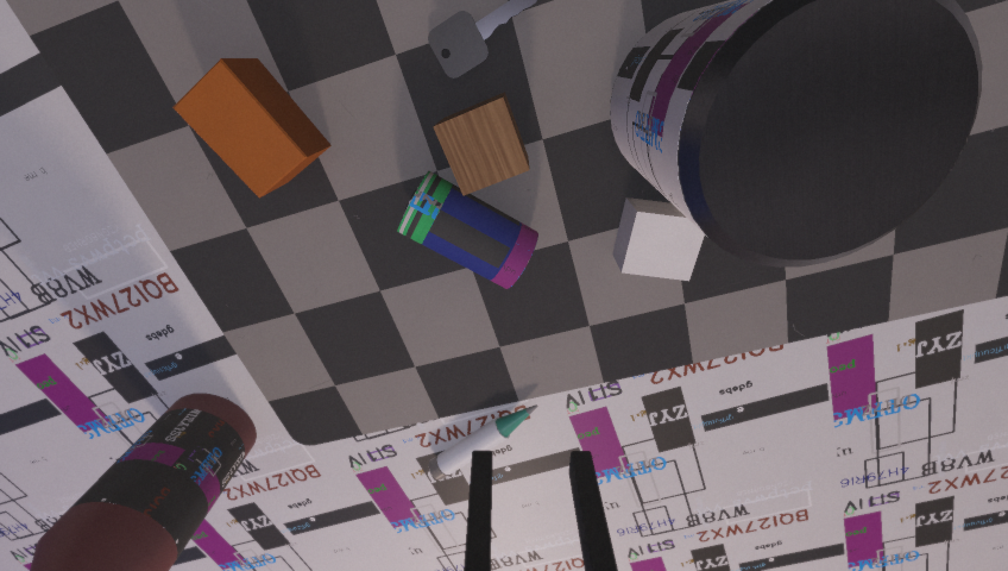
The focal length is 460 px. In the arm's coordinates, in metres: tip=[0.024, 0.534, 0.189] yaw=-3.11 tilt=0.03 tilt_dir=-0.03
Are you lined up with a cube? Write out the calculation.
Cube: at (483, 144)
Spot straight below the gripper: (524, 267)
Gap right in the image ≈ -0.020 m
Gap up in the image ≈ 0.071 m
Image right, in the arm's axes = (cos(yaw), sin(yaw)) = (cos(-3.11), sin(-3.11)) = (-1.000, -0.032)
Image up, in the arm's axes = (-sin(yaw), cos(yaw)) = (0.032, -1.000)
Move = gap right × image right + gap up × image up = -0.020 × (-1.000, -0.032) + 0.071 × (0.032, -1.000) = (0.022, -0.070) m
Target = tip + move = (0.024, 0.534) + (0.022, -0.070) = (0.046, 0.464) m
Distance to move = √(0.022² + (-0.070)²) = 0.073 m
Lined up (within 0.02 m)? 0.073 ≥ 0.02, so no
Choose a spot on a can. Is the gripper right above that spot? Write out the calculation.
Can: at (799, 119)
Spot straight below the gripper: (524, 267)
Gap right in the image ≈ 0.064 m
Gap up in the image ≈ 0.090 m
Image right, in the arm's axes = (cos(yaw), sin(yaw)) = (cos(-3.11), sin(-3.11)) = (-1.000, -0.032)
Image up, in the arm's axes = (-sin(yaw), cos(yaw)) = (0.032, -1.000)
Move = gap right × image right + gap up × image up = 0.064 × (-1.000, -0.032) + 0.090 × (0.032, -1.000) = (-0.061, -0.092) m
Target = tip + move = (0.024, 0.534) + (-0.061, -0.092) = (-0.037, 0.442) m
Distance to move = √((-0.061)² + (-0.092)²) = 0.110 m
Lined up (within 0.02 m)? 0.110 ≥ 0.02, so no
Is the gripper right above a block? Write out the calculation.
Block: at (656, 240)
Spot straight below the gripper: (524, 267)
Gap right in the image ≈ 0.062 m
Gap up in the image ≈ 0.026 m
Image right, in the arm's axes = (cos(yaw), sin(yaw)) = (cos(-3.11), sin(-3.11)) = (-1.000, -0.032)
Image up, in the arm's axes = (-sin(yaw), cos(yaw)) = (0.032, -1.000)
Move = gap right × image right + gap up × image up = 0.062 × (-1.000, -0.032) + 0.026 × (0.032, -1.000) = (-0.061, -0.028) m
Target = tip + move = (0.024, 0.534) + (-0.061, -0.028) = (-0.037, 0.506) m
Distance to move = √((-0.061)² + (-0.028)²) = 0.067 m
Lined up (within 0.02 m)? 0.067 ≥ 0.02, so no
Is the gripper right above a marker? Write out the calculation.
Marker: at (477, 441)
Spot straight below the gripper: (524, 267)
Gap right in the image ≈ -0.027 m
Gap up in the image ≈ -0.116 m
Image right, in the arm's axes = (cos(yaw), sin(yaw)) = (cos(-3.11), sin(-3.11)) = (-1.000, -0.032)
Image up, in the arm's axes = (-sin(yaw), cos(yaw)) = (0.032, -1.000)
Move = gap right × image right + gap up × image up = -0.027 × (-1.000, -0.032) + (-0.116) × (0.032, -1.000) = (0.023, 0.117) m
Target = tip + move = (0.024, 0.534) + (0.023, 0.117) = (0.047, 0.651) m
Distance to move = √(0.023² + 0.117²) = 0.119 m
Lined up (within 0.02 m)? 0.119 ≥ 0.02, so no
